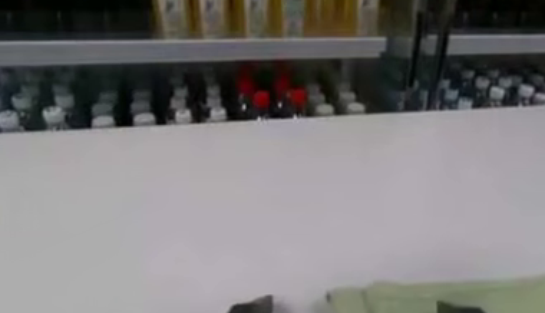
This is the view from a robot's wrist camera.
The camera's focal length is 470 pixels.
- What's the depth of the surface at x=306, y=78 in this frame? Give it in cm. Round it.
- 114 cm
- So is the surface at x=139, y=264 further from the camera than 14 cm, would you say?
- Yes
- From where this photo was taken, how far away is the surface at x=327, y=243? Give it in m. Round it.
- 0.27 m
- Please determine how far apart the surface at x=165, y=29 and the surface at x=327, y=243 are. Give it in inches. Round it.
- 28 in
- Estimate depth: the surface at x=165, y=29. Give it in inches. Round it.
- 35 in
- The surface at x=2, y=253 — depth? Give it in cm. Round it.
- 26 cm
